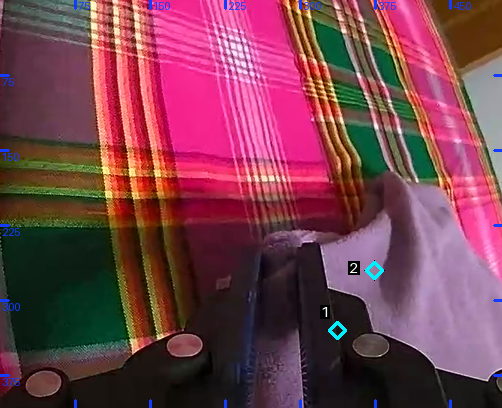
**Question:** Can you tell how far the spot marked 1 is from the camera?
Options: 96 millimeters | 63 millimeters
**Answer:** 96 millimeters

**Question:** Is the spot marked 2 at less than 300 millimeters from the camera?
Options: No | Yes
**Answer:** Yes

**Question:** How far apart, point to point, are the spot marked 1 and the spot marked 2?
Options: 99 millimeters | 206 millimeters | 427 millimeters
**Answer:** 99 millimeters

